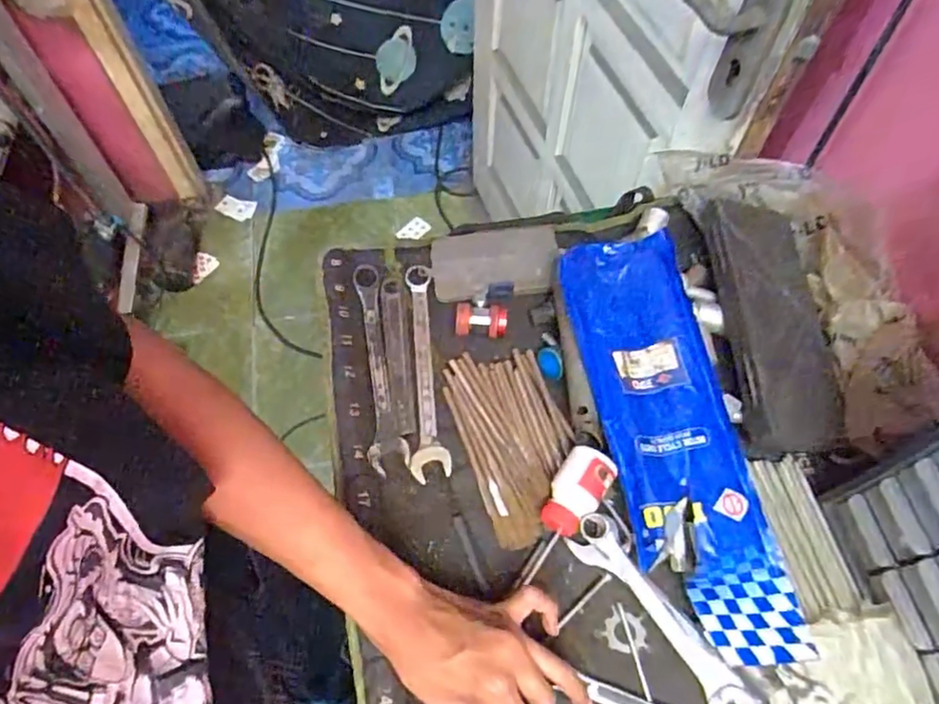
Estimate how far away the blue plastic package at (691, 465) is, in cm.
49.7
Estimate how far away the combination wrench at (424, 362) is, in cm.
57.9
